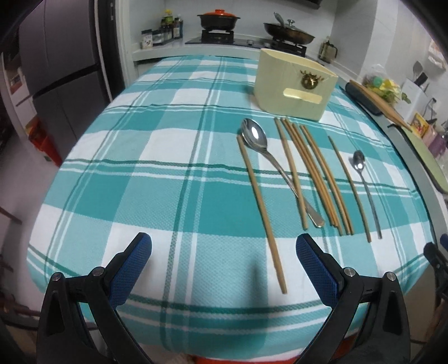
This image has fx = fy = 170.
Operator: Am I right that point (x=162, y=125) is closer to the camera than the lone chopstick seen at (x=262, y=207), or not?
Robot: nope
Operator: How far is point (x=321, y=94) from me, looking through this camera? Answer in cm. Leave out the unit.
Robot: 28.5
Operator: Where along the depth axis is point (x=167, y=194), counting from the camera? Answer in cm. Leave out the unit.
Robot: 20.3
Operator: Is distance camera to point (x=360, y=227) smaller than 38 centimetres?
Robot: yep
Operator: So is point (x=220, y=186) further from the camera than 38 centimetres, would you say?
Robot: nope
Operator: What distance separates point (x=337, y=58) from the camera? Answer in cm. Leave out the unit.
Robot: 77.9
